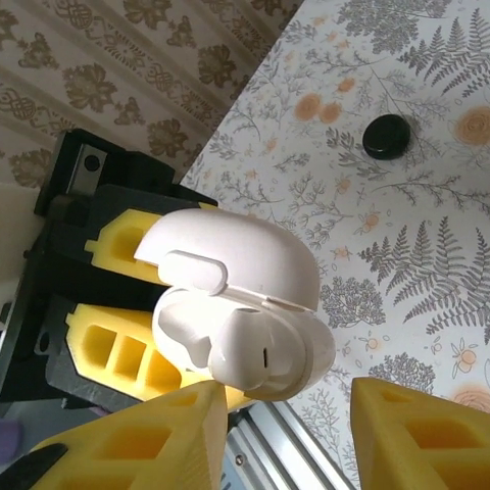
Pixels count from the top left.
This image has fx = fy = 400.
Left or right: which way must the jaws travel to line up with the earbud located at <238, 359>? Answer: left
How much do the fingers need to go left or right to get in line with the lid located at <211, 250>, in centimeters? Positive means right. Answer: -1.5
